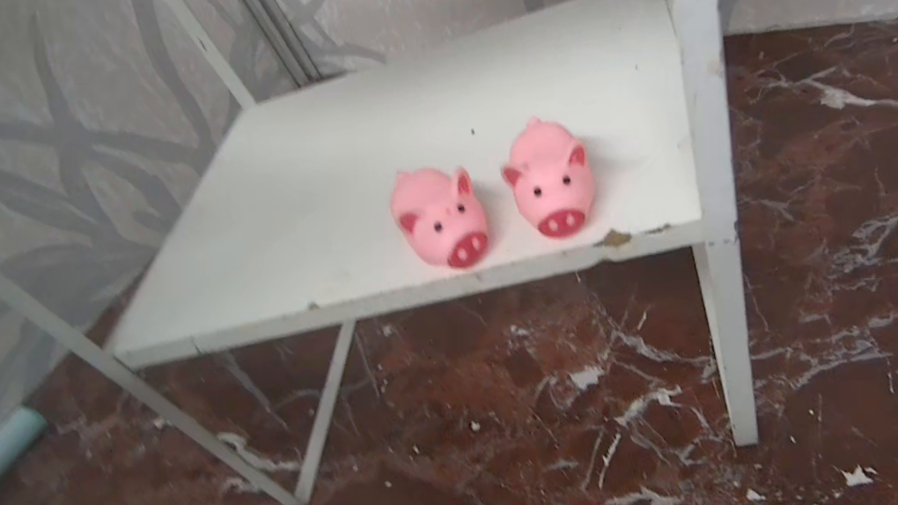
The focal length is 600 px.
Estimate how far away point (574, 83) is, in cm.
29.9
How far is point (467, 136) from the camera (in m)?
0.299
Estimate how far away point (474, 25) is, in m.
0.729
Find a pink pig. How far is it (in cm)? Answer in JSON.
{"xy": [550, 179], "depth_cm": 21.5}
